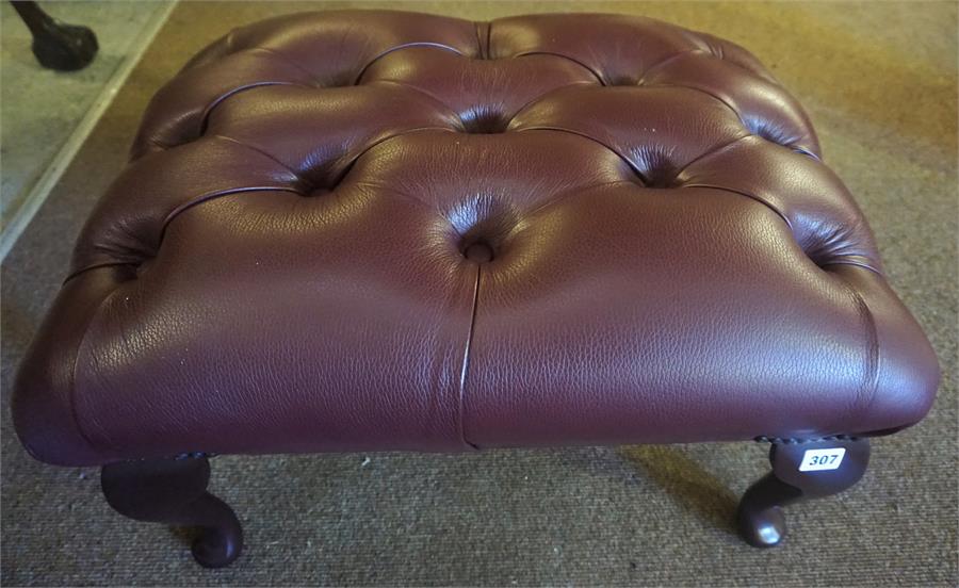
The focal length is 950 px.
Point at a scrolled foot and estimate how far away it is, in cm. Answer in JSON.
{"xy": [176, 503], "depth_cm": 67.9}
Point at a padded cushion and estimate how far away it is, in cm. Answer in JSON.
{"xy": [468, 255], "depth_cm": 64.9}
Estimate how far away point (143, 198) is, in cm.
66.8
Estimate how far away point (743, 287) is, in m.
0.59
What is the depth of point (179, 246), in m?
0.63
